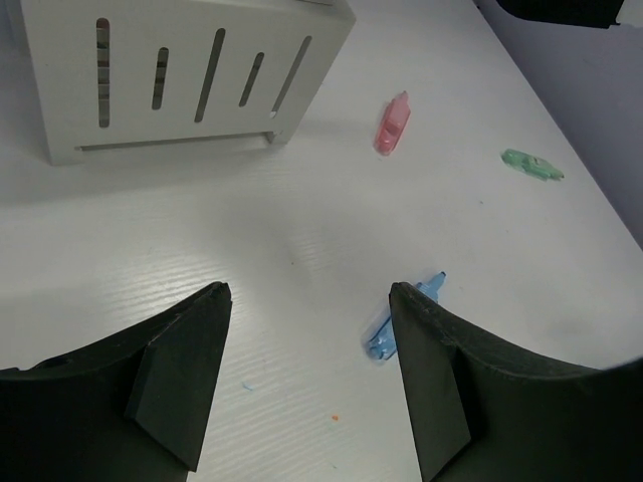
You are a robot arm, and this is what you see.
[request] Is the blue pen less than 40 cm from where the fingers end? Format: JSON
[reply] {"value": true}
